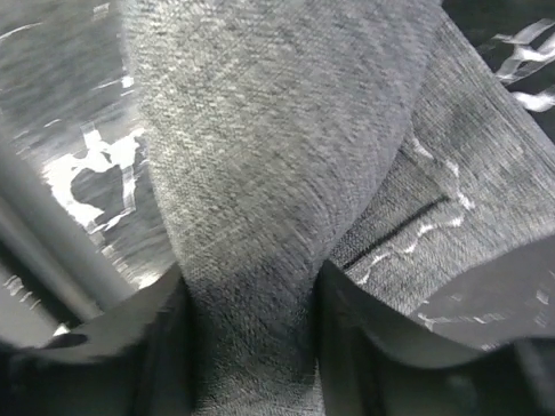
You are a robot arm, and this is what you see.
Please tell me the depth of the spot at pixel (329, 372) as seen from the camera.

104 mm.

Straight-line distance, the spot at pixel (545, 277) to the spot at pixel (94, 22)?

164 mm.

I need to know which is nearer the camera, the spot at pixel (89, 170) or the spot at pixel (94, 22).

The spot at pixel (94, 22).

